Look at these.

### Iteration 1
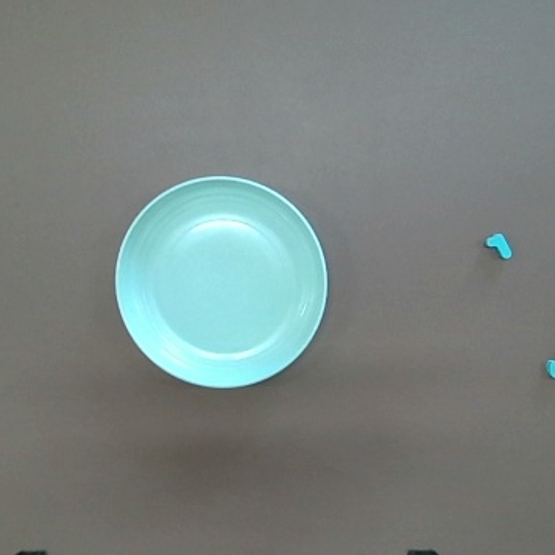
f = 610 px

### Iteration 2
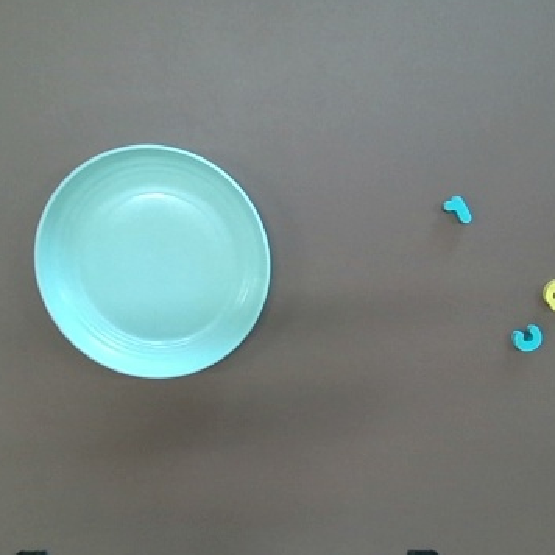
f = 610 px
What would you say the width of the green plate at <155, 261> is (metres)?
About 0.197 metres.
